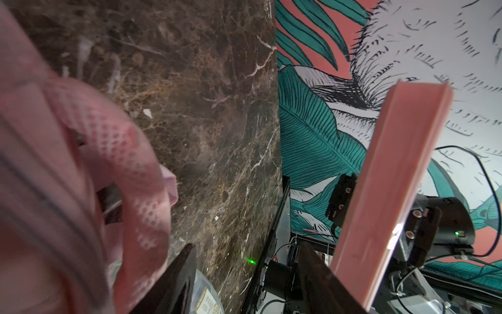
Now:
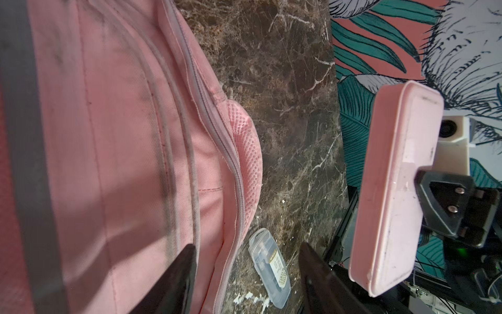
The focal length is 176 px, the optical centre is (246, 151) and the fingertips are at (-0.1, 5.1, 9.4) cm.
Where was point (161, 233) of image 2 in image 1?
out of view
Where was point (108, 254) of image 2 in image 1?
out of view
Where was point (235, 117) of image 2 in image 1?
[90, 127]
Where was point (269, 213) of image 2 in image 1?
[197, 240]
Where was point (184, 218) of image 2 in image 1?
out of view
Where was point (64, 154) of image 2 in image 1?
out of view
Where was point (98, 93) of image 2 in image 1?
out of view
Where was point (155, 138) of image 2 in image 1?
out of view
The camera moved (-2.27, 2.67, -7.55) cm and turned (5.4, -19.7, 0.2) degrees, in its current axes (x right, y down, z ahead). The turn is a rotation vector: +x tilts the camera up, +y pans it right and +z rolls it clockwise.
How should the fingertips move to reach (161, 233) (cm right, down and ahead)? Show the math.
Same point in image 1: out of view, so can't triangulate
Depth: about 10.4 cm
Right of the camera: about -5.0 cm
Down from the camera: about 4.5 cm
From the fingertips = (right, down, depth) - fingertips = (-5.0, 4.5, 10.4) - (-0.1, 5.1, 9.4) = (-4.9, -0.6, 1.0) cm
Would the fingertips close on that exact spot? maybe
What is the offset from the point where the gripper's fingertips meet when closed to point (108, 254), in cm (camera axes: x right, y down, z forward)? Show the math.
Same point in image 1: out of view, so can't triangulate
Depth: about 8.7 cm
Right of the camera: about -6.8 cm
Down from the camera: about 4.8 cm
From the fingertips = (right, down, depth) - fingertips = (-6.8, 4.8, 8.7) - (-0.1, 5.1, 9.4) = (-6.7, -0.3, -0.7) cm
Would the fingertips close on that exact spot? no
